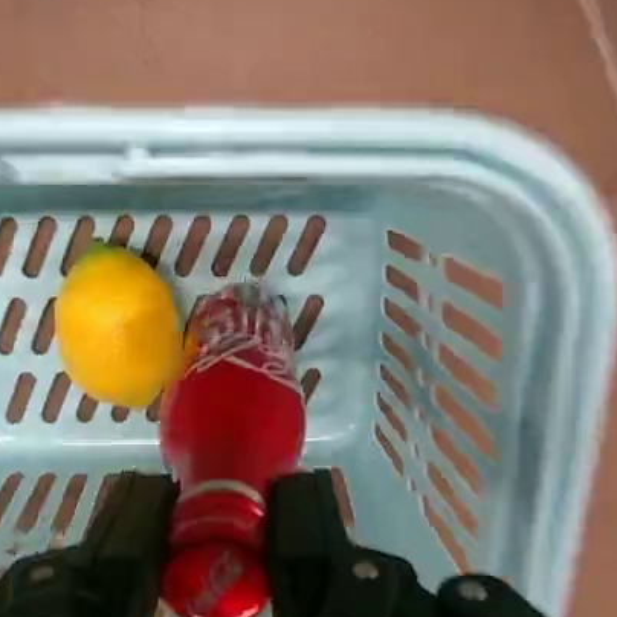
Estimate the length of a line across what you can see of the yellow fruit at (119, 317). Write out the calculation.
Real size ≈ 8.4 cm
Edge pixels: (119, 246), (119, 405)
Size in the image = 405 - 246 = 159 px
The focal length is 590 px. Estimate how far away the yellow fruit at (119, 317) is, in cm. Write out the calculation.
Distance from the camera = focal length × real size / size in the image = 590 × 8.4 / 159 = 31.2 cm
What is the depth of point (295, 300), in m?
0.350
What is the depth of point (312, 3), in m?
0.306
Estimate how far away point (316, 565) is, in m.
0.108
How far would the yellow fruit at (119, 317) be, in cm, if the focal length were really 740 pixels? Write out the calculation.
Distance from the camera = focal length × real size / size in the image = 740 × 8.4 / 159 = 39.1 cm
